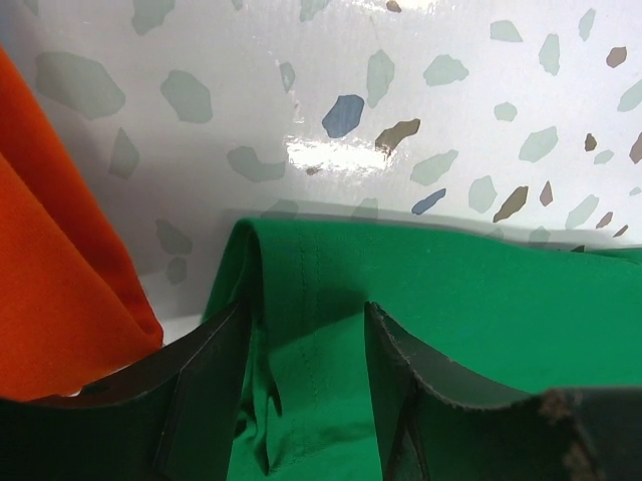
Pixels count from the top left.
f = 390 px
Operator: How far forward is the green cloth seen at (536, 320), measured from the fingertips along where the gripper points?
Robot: 1.1 inches
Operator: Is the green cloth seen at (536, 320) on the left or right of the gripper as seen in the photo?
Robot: Right
